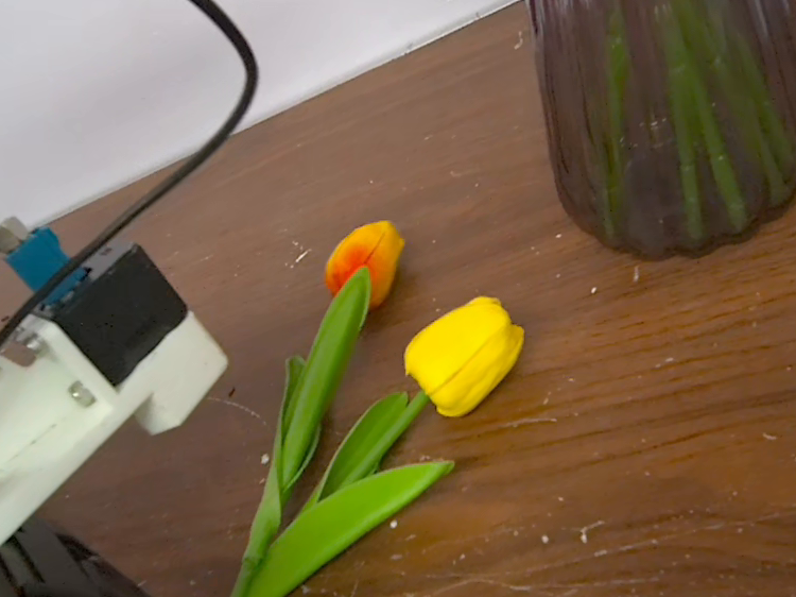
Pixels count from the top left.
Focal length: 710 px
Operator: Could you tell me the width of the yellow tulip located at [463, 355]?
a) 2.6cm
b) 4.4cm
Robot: b)
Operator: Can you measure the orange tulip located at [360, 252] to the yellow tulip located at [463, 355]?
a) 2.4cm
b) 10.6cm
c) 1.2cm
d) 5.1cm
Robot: b)
